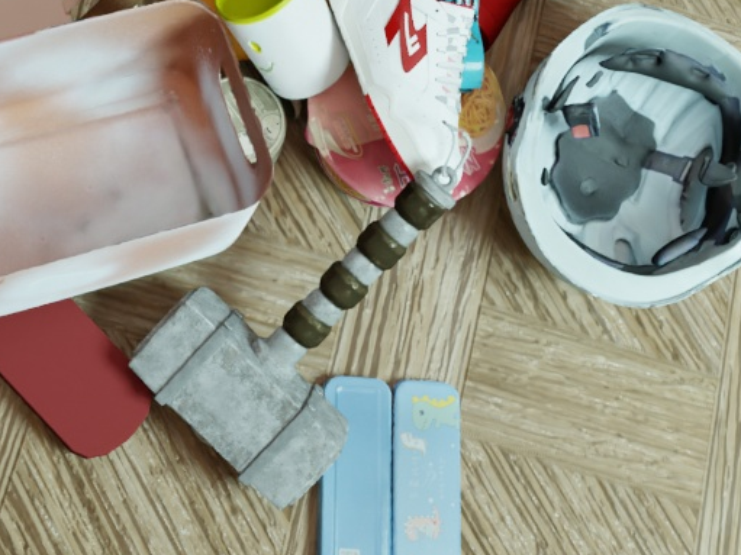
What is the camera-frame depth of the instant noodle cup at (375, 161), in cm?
119.7
